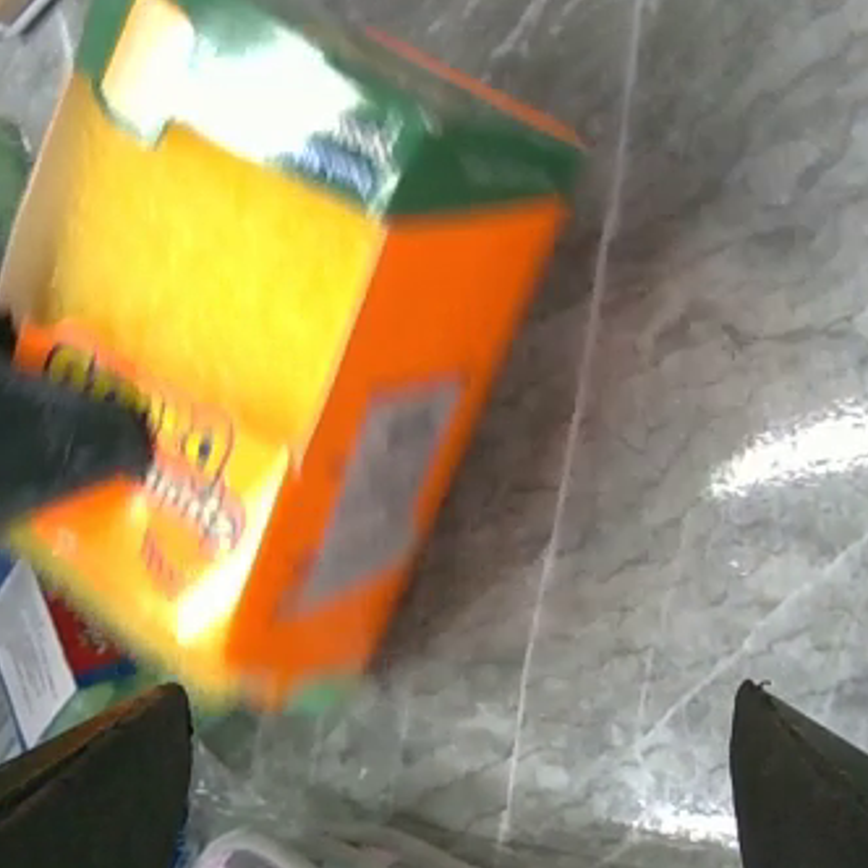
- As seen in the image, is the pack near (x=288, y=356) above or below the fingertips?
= above
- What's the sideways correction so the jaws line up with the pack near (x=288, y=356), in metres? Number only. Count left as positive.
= 0.032
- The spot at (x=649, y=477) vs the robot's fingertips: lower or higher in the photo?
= higher
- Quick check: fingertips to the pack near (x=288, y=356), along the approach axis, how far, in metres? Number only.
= 0.070
